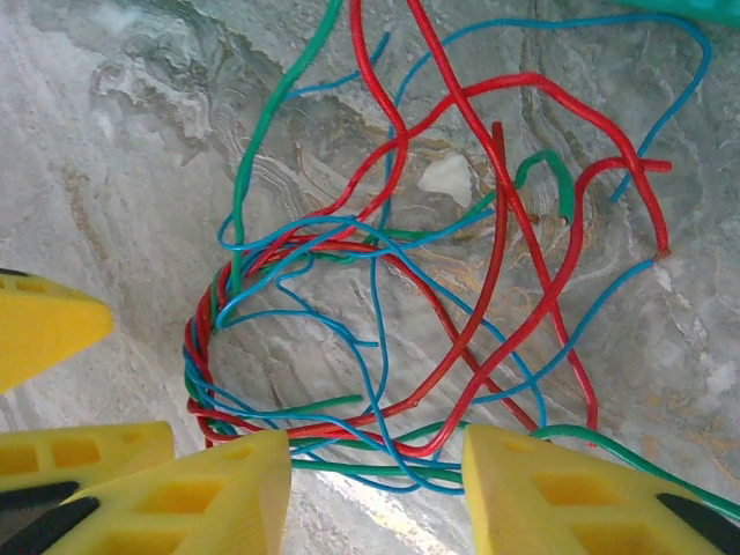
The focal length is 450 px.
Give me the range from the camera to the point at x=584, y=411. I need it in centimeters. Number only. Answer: 14.1
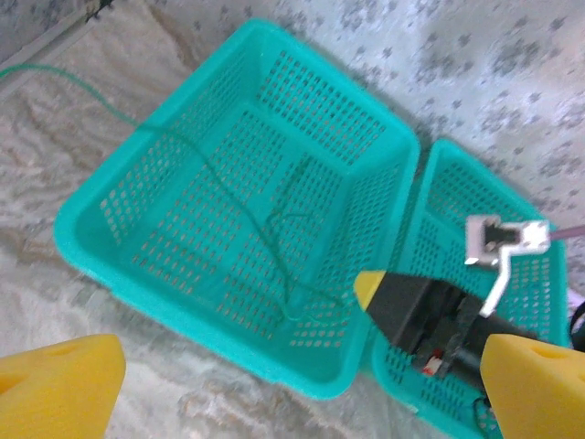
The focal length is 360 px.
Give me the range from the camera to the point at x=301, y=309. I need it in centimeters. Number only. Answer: 41.3
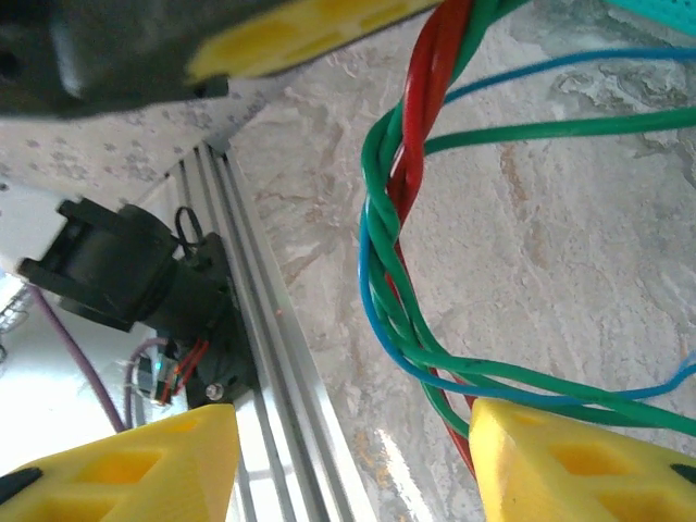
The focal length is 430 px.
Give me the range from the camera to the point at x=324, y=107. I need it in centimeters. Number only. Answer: 47.5
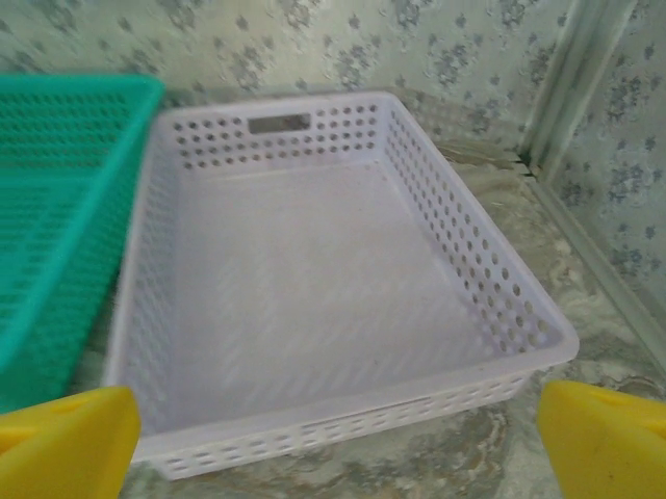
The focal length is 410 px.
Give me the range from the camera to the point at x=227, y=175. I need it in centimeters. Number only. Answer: 45.5
